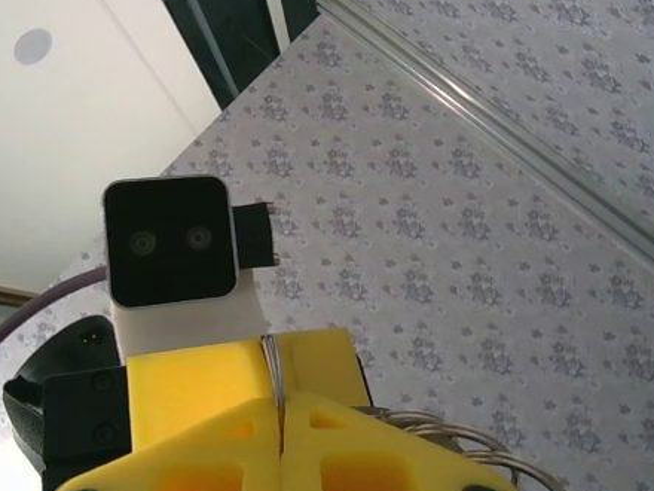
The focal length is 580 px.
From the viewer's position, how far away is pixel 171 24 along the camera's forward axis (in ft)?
7.560

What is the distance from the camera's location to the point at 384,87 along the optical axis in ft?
2.791

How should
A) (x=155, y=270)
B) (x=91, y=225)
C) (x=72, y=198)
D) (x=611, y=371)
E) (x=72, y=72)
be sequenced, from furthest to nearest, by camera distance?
1. (x=91, y=225)
2. (x=72, y=198)
3. (x=72, y=72)
4. (x=611, y=371)
5. (x=155, y=270)

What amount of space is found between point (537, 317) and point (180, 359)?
737 mm

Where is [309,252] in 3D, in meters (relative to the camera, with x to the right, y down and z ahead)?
(-0.025, 0.008, 0.809)

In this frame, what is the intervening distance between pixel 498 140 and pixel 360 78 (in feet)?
0.710

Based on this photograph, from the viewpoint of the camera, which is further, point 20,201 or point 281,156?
point 20,201

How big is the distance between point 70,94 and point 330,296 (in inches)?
69.79

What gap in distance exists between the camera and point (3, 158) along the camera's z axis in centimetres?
208.2

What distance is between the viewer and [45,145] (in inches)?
86.81

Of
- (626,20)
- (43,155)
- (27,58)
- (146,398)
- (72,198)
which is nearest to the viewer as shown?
(146,398)

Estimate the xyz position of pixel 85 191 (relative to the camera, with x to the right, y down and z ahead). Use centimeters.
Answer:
(-114.4, -25.6, 264.8)

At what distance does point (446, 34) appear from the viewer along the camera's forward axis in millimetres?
748

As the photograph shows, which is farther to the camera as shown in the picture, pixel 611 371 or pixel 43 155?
pixel 43 155

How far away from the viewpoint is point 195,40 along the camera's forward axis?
278.2cm

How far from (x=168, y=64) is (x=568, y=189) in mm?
2094

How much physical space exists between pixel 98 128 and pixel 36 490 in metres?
1.934

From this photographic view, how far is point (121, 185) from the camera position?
7.34 inches

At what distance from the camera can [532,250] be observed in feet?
2.617

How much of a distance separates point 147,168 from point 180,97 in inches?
17.53

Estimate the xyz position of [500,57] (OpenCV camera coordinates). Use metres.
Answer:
(0.209, -0.228, 0.708)

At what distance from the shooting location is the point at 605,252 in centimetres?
79.3
